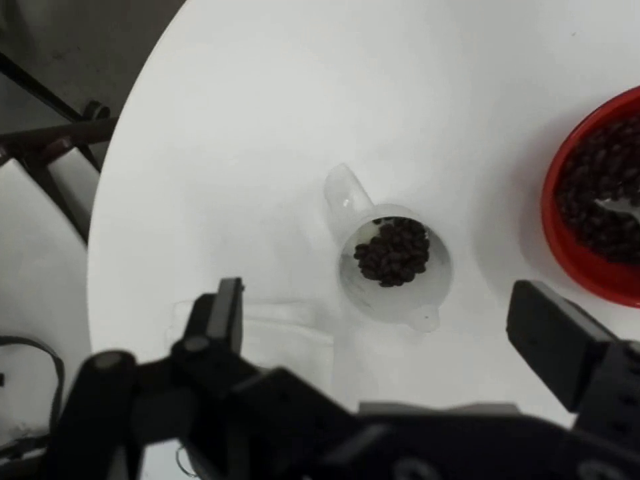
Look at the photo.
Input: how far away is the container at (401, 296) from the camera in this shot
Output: around 17.6 in
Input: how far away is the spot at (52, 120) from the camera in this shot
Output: around 48.3 in
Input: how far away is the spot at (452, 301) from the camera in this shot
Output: around 17.5 in
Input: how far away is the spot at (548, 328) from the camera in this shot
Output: around 5.7 in
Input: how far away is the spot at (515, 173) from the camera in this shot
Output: around 16.2 in
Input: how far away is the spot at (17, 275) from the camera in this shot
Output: around 27.6 in
